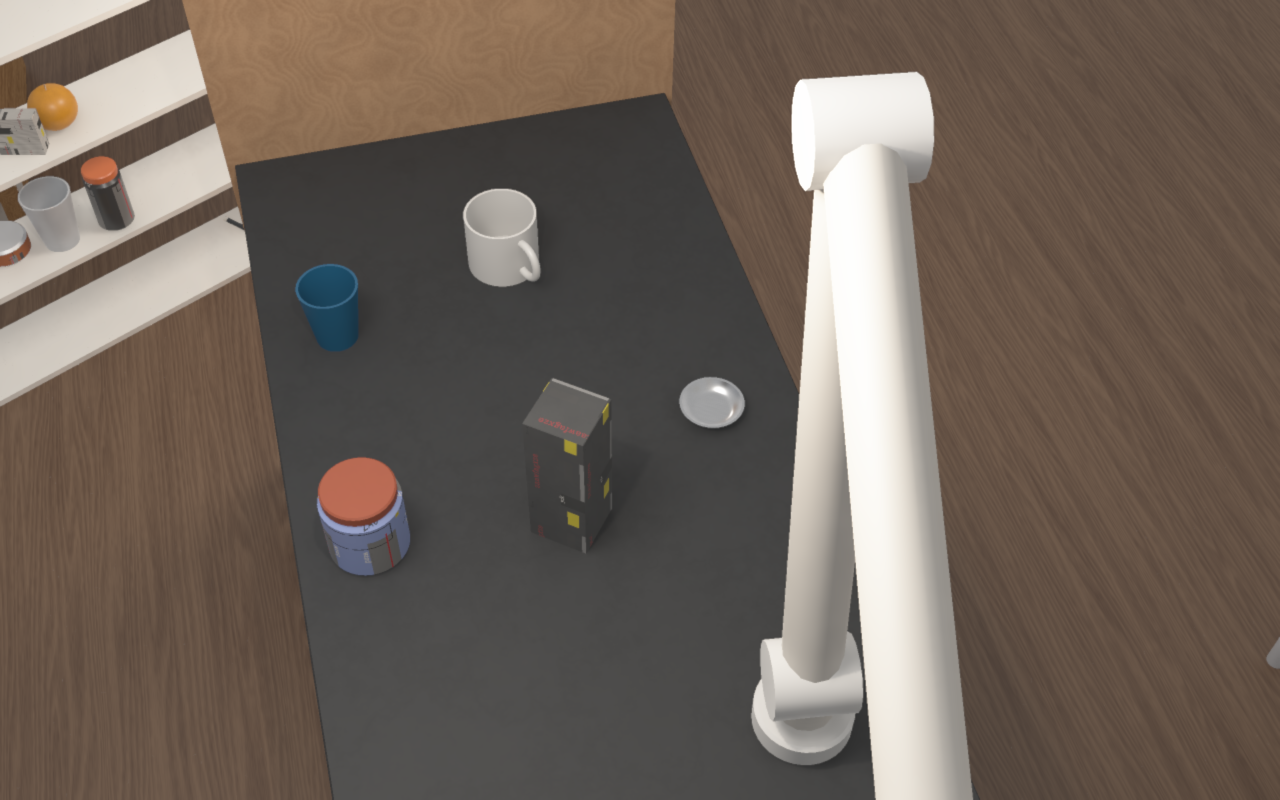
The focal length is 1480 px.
the cup at 330,305 major axis length: 0.3 ft
the jar at 363,516 width: 0.3 ft
the jar at 363,516 overall length: 0.4 ft
